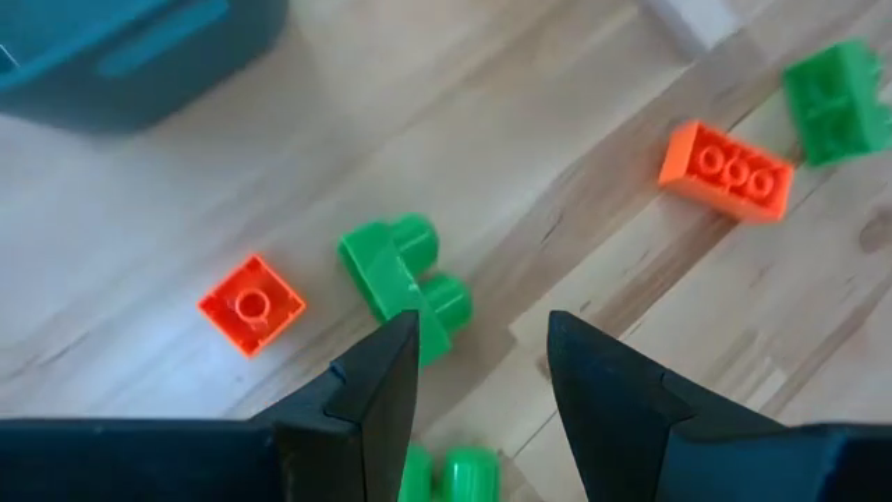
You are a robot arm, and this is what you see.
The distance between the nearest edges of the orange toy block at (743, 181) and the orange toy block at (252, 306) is 189 mm.
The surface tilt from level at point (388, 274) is 3°.
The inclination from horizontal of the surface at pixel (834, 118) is 83°.
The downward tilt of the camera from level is 78°.
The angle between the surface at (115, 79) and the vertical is 8°.
